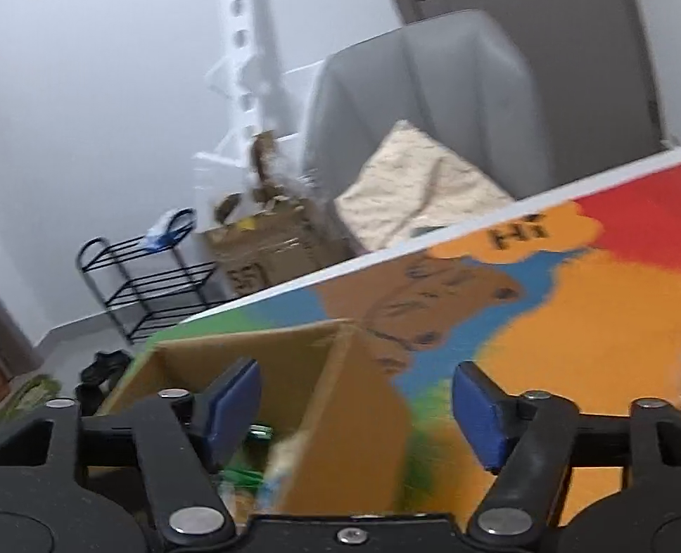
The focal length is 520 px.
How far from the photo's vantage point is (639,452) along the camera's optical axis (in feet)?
0.236

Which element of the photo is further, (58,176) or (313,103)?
(58,176)

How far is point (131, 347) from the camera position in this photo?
235.9 cm

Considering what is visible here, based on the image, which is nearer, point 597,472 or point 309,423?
point 309,423

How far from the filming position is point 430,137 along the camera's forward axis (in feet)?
3.510

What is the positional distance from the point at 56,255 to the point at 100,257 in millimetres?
368

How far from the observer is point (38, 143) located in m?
2.132

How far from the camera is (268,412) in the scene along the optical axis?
340 millimetres

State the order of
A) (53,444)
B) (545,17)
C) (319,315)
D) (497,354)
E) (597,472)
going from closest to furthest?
(53,444) → (597,472) → (497,354) → (319,315) → (545,17)

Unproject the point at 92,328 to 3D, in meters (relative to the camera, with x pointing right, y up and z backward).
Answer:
(-1.357, -0.298, -2.653)

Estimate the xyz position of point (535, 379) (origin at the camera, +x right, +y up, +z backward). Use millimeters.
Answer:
(128, -69, -325)

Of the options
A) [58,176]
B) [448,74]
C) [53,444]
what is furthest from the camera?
[58,176]

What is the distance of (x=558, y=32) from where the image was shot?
1.678 m

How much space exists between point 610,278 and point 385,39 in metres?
0.871

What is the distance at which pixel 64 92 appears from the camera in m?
1.993

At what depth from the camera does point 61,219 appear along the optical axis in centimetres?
233.3

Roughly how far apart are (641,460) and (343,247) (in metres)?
1.955

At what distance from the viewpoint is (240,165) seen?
1823 mm

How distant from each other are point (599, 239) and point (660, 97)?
1.758 m

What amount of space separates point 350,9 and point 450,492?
1.815 metres

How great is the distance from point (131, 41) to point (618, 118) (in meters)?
1.983

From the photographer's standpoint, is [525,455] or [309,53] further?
[309,53]

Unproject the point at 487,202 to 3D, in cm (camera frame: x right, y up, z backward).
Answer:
(28.5, 14.1, -98.9)
